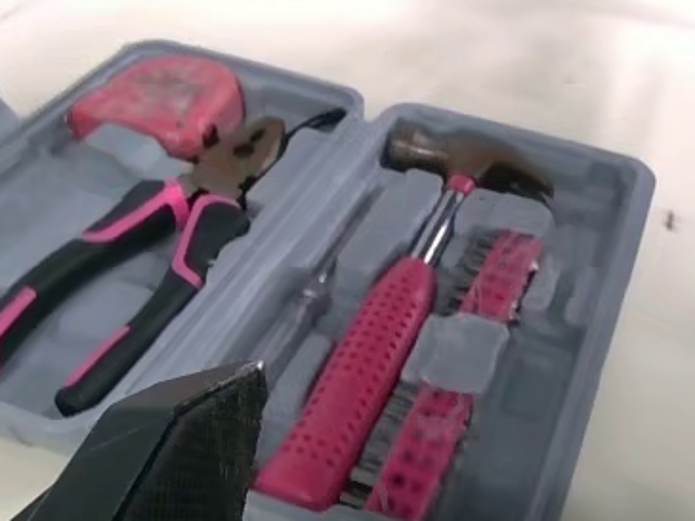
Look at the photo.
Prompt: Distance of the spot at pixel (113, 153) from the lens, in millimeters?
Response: 319 mm.

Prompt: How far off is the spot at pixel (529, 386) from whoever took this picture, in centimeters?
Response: 23 cm.

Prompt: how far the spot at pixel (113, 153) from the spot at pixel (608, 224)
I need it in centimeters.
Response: 20 cm.

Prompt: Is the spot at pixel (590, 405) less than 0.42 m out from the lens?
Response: Yes.

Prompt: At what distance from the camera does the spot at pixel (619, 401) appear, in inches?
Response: 9 in.

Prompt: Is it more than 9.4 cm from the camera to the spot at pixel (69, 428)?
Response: Yes.

